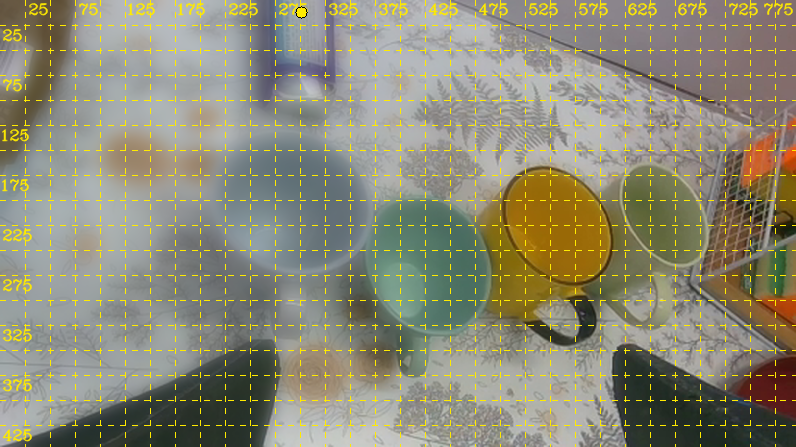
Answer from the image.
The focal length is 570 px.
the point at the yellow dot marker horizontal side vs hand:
left
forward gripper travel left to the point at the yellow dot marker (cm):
33.4
